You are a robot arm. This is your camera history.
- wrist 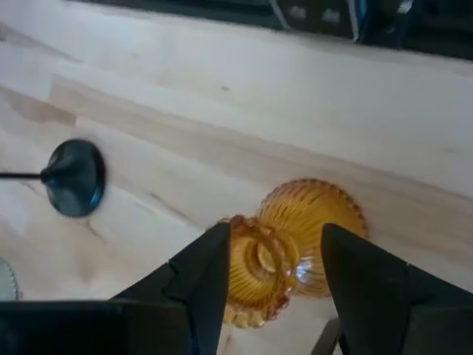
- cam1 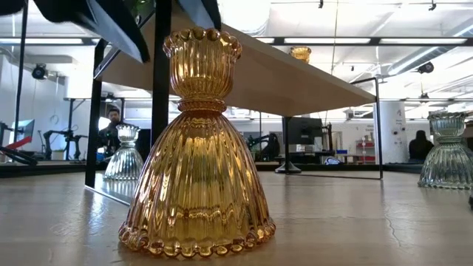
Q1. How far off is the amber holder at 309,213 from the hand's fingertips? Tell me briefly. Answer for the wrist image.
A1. 3.9cm.

